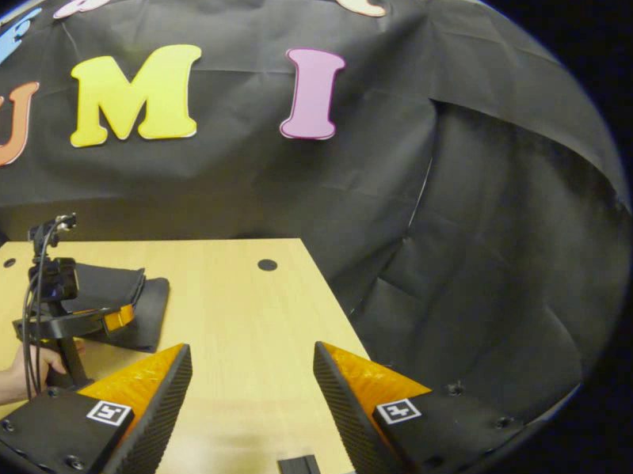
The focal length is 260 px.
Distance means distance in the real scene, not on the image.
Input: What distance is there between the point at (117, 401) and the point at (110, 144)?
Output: 69.5 cm
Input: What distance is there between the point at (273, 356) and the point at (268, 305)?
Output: 15.1 cm
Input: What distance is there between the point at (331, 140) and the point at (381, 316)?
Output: 82.7 cm
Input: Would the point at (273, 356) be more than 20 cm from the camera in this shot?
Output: yes
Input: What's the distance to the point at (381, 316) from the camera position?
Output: 104.9 cm
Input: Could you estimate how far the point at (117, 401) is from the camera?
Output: 5.8 cm
